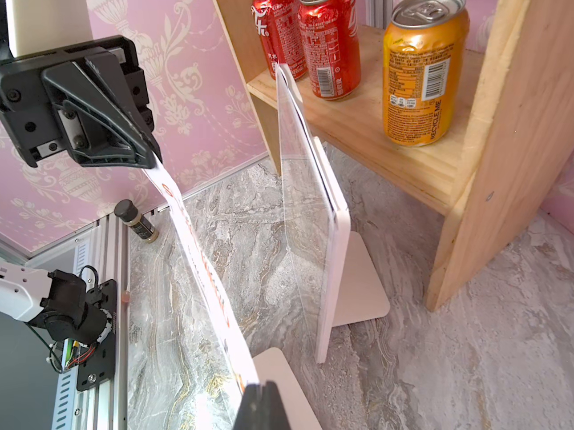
What's the left-right separation from the fingertips to the white stand seen at 272,366 in cm?
Answer:
2.1 to the right
Is the white stand seen at 272,366 beyond where the jaws end up after a 40cm advance along their pointing direction? (yes/no)
Answer:
no
